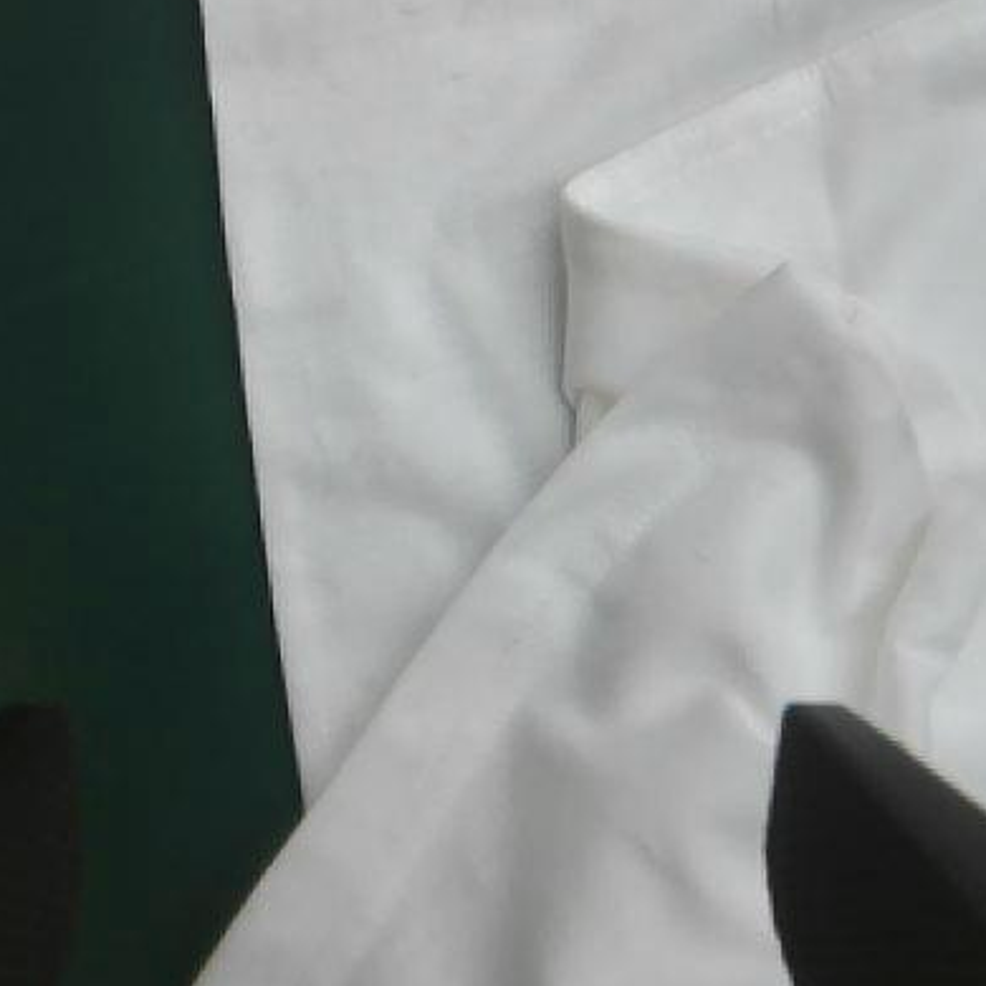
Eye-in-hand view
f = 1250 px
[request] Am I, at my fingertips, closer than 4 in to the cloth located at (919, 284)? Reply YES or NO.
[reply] NO.
